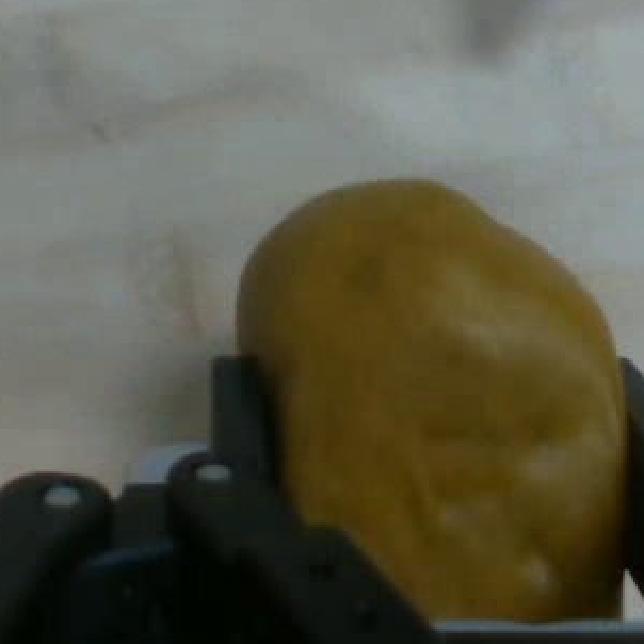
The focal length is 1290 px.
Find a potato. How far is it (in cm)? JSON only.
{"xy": [444, 393], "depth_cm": 15.3}
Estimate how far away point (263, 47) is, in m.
0.26
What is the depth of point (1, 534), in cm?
12.5
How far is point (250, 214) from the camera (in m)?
0.26
